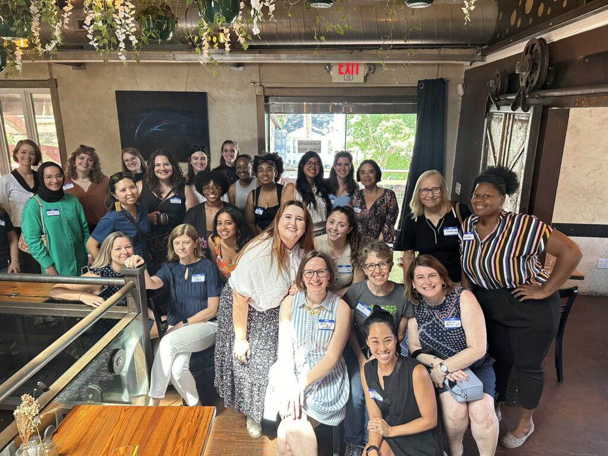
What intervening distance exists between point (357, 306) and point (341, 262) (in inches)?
14.9

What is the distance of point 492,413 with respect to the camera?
217 centimetres

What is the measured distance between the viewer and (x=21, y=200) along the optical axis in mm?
3791

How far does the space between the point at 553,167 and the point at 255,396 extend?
2.77 meters

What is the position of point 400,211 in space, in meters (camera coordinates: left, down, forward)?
(-1.50, -0.26, 6.44)

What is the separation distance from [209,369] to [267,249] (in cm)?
108

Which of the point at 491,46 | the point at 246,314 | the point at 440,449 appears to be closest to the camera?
the point at 440,449

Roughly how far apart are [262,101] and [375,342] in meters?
4.38

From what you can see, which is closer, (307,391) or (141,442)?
(141,442)

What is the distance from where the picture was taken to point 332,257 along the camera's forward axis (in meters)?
2.70

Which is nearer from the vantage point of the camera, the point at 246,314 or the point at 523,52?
the point at 246,314

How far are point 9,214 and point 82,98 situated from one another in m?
2.62

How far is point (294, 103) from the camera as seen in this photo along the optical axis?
5.66m

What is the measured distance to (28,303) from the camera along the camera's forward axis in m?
2.61

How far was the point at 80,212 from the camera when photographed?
339 centimetres

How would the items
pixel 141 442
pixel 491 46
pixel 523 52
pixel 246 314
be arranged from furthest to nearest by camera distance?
1. pixel 491 46
2. pixel 523 52
3. pixel 246 314
4. pixel 141 442

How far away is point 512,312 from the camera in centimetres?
237

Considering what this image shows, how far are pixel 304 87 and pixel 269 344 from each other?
13.3ft

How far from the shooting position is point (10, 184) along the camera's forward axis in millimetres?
3764

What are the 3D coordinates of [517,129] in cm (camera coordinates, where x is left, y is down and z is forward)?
(-187, -86, 363)

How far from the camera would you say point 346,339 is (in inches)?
89.7

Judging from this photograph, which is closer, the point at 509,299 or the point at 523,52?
the point at 509,299

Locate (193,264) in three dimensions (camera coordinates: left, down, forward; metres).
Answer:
(0.74, 0.25, 2.79)
